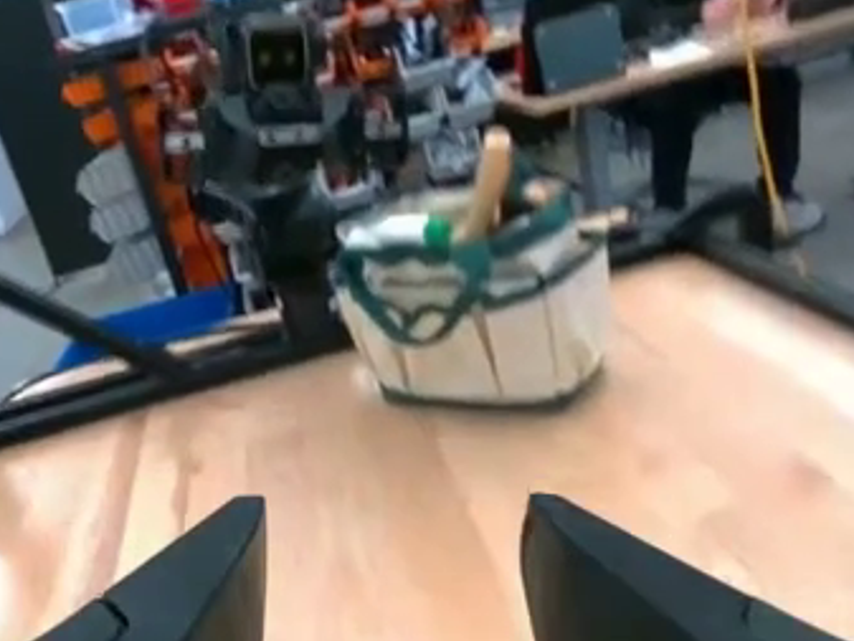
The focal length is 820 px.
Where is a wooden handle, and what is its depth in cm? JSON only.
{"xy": [495, 165], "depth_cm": 55.1}
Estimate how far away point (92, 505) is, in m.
0.65
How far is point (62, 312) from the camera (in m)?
0.76
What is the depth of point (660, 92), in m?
2.87
